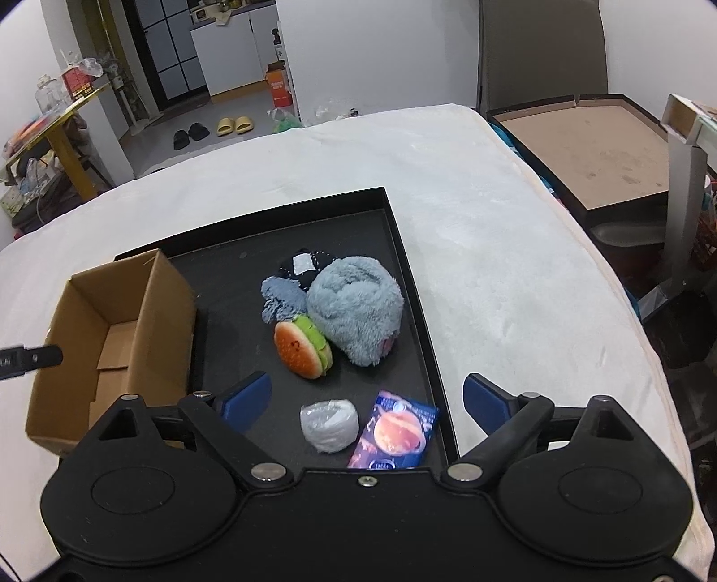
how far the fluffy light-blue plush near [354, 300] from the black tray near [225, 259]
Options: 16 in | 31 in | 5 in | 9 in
9 in

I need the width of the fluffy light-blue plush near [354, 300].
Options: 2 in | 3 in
3 in

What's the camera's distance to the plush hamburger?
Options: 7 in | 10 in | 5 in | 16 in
10 in

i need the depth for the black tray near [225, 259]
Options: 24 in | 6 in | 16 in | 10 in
16 in

